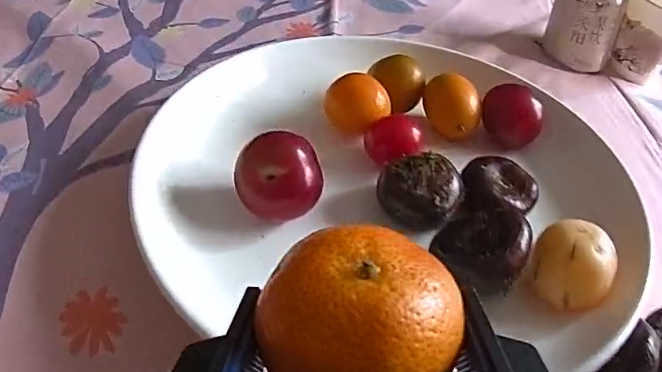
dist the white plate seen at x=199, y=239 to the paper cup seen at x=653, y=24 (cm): 40
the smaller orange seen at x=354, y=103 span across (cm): 4
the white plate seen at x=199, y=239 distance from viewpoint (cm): 21
